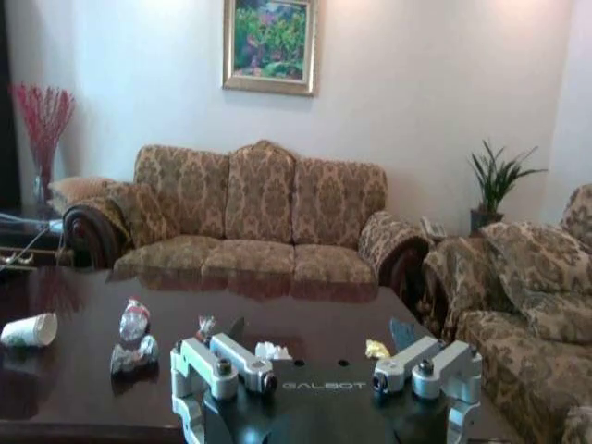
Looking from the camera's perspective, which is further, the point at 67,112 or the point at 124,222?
the point at 67,112

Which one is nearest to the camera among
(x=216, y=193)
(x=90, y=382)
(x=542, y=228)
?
(x=90, y=382)

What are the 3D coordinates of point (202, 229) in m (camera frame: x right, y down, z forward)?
(-0.799, 0.029, 2.465)

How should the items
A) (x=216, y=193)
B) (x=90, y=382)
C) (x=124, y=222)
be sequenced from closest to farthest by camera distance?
(x=90, y=382) → (x=124, y=222) → (x=216, y=193)

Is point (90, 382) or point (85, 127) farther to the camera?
point (85, 127)

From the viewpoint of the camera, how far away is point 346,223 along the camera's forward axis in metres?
2.49

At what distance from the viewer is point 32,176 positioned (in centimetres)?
275.4

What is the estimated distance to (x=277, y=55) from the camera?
2697 mm

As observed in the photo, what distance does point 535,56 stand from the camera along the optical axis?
2743 mm

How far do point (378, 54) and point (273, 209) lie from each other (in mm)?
1435

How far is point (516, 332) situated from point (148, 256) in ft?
6.65

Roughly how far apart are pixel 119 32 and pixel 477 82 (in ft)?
10.65

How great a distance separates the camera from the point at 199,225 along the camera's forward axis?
8.089 feet

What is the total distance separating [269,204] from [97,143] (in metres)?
1.67

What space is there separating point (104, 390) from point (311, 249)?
169.9 centimetres

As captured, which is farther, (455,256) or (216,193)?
(216,193)

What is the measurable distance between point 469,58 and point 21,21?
13.001ft

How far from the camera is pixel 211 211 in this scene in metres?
2.48

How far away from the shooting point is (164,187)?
2.46 metres

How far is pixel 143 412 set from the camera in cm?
70.8

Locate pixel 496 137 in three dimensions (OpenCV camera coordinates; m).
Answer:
(1.863, -0.621, 2.826)

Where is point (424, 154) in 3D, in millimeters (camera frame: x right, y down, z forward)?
(1177, -496, 2829)

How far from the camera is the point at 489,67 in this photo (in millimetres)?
2753
